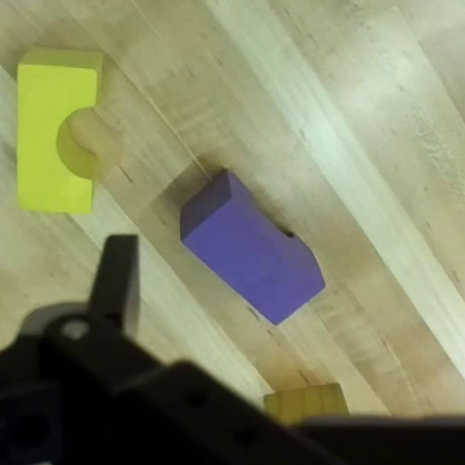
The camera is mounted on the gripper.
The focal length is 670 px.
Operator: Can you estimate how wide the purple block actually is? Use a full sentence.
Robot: The real width of the purple block is roughly 4 cm.
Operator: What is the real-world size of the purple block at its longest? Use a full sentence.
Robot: The length of the purple block is about 8 cm.
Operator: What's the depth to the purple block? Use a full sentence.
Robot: Relative to the camera, the purple block sits at a depth of 35 cm.
